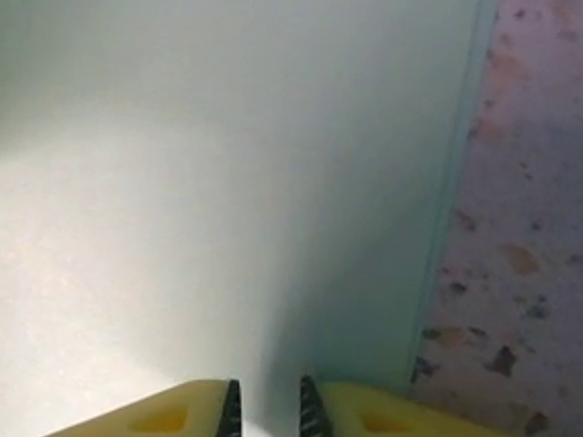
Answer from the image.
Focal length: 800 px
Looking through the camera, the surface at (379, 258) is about 87 millimeters away.
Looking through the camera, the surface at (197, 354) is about 101 millimeters away.
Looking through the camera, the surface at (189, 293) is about 99 millimeters away.
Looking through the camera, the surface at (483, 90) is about 76 millimeters away.
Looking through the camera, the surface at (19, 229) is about 108 millimeters away.
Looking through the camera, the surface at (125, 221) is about 100 millimeters away.
